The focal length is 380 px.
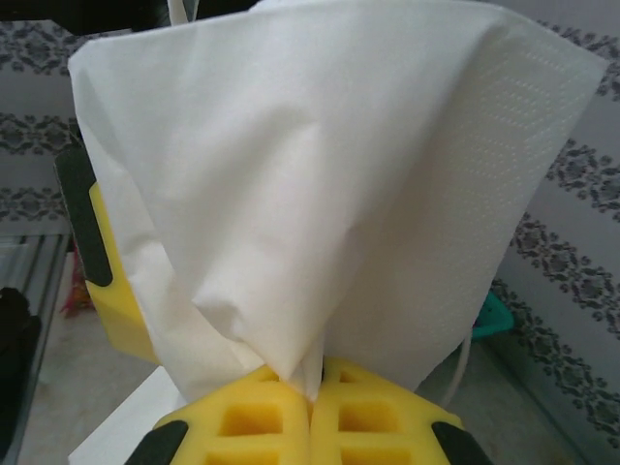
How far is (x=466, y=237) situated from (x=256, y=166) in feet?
0.16

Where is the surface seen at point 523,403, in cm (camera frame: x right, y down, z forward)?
(34.9, 27.3, 61.6)

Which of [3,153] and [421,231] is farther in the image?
[3,153]

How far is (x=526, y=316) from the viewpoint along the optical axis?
2.164 ft

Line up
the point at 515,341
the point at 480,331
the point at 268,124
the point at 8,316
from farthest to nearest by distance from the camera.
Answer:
the point at 515,341
the point at 480,331
the point at 8,316
the point at 268,124

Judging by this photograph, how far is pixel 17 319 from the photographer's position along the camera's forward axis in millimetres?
437

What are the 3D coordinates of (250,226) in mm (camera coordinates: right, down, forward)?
(-10, -2, 64)

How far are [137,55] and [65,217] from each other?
2.560 feet

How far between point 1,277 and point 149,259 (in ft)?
2.35

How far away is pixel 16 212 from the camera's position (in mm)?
677

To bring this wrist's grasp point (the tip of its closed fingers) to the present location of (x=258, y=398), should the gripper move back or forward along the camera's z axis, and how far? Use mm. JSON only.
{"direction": "back", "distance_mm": 22}

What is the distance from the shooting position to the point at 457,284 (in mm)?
88

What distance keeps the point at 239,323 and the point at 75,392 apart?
1.803 feet

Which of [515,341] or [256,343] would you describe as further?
[515,341]

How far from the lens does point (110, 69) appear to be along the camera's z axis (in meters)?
0.07

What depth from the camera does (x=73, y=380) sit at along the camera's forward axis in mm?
507

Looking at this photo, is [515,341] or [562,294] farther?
[515,341]

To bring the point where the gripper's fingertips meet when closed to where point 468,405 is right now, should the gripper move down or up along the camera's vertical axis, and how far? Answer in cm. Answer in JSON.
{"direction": "down", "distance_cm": 22.9}

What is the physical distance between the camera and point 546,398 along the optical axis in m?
0.63

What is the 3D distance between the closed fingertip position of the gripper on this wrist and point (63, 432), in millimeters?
507

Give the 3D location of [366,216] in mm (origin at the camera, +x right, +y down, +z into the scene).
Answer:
(9, -3, 63)

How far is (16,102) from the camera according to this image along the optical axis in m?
0.58

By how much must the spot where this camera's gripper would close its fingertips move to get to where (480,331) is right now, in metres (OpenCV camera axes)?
(0.261, 0.111, 0.488)

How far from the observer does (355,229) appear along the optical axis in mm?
62

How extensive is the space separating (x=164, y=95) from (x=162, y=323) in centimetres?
5.2

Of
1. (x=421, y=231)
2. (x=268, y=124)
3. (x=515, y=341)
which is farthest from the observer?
(x=515, y=341)

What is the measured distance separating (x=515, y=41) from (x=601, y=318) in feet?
2.08
